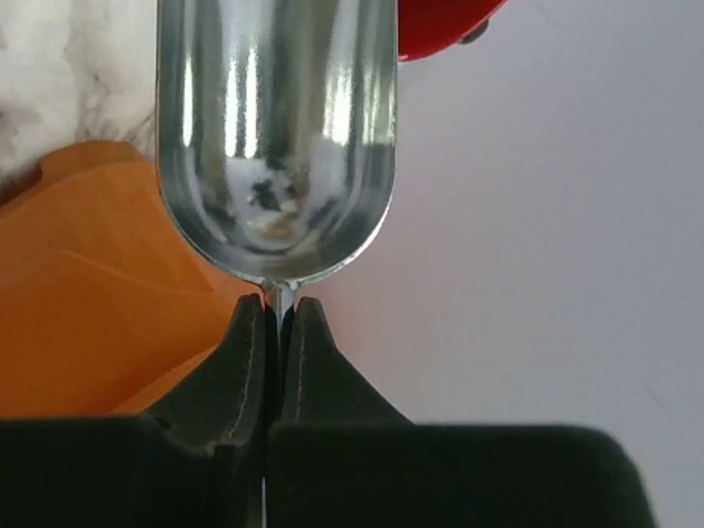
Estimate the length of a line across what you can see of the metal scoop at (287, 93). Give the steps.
True size ~ 5.3 cm
Edges: (158, 93), (394, 93)
Size in pixels = 394 - 158 = 236 px
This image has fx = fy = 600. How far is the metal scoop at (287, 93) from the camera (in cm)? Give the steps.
Distance = focal length * true size / size in pixels = 600 * 5.3 / 236 = 13.5 cm
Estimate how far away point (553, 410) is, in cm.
45.4
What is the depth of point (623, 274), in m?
0.420
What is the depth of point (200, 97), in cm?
13.0
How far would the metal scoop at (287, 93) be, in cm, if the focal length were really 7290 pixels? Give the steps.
Distance = focal length * true size / size in pixels = 7290 * 5.3 / 236 = 163.7 cm
